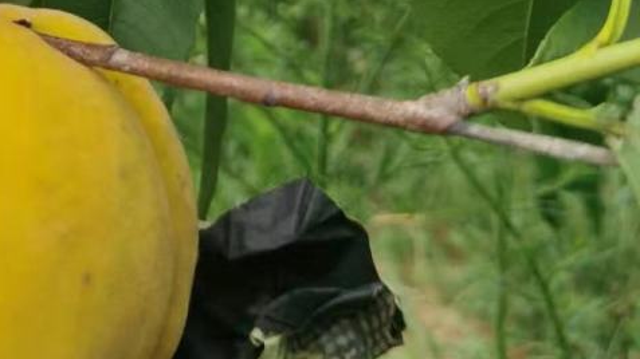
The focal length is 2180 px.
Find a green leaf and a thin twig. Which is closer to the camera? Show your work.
Green leaf: at (219, 59), depth ≈ 47.3 cm
Thin twig: at (330, 102), depth ≈ 32.4 cm
Depths: 32.4 < 47.3
Answer: thin twig
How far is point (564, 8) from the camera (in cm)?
39.9
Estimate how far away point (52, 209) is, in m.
0.35
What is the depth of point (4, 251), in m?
0.34
